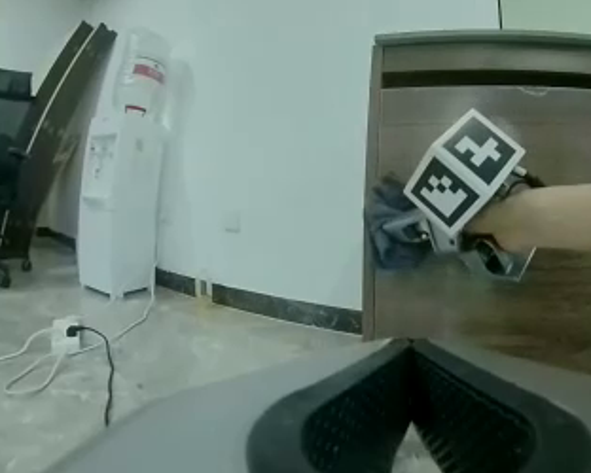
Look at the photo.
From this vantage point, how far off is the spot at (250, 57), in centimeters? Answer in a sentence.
The range from the camera to the spot at (250, 57) is 118.2 cm.
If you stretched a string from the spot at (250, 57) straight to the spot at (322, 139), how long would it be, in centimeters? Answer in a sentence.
As the crow flies, the spot at (250, 57) to the spot at (322, 139) is 56.8 cm.
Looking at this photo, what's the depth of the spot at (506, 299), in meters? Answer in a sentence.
The depth of the spot at (506, 299) is 0.310 m.
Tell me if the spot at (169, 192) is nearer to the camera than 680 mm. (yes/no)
no
